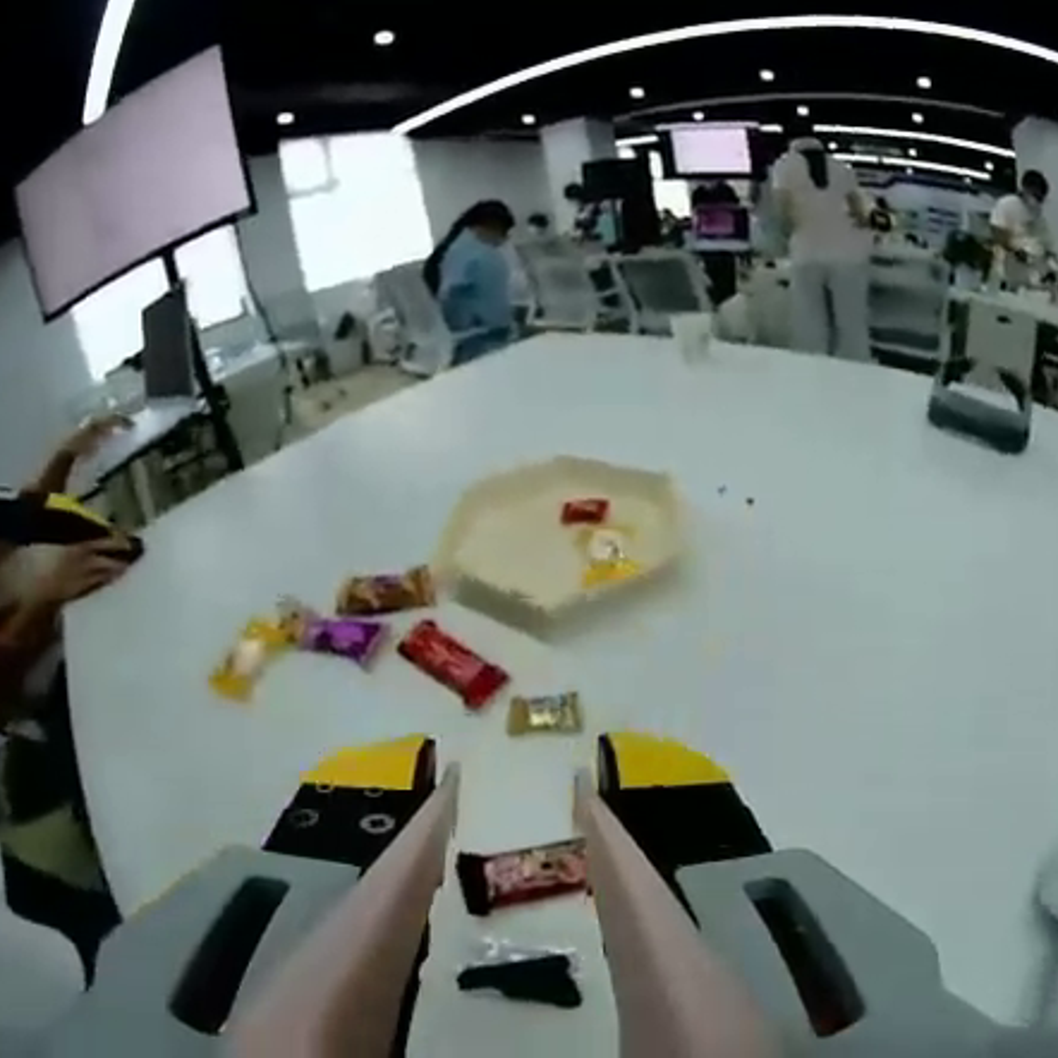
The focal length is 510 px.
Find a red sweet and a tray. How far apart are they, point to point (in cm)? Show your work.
Red sweet: pixel (448, 661), depth ≈ 32.2 cm
Tray: pixel (513, 566), depth ≈ 41.9 cm
Offset in the image plane ≈ 6.7 cm
Depth offset = 41.9 - 32.2 = 9.7 cm
Straight-line distance = sqrt(offset in the image plane^2 + depth offset^2) = sqrt(6.7^2 + 9.7^2) = 11.8 cm
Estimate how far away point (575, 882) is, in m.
0.184
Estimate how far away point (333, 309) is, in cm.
462.8
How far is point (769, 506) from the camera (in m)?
0.438
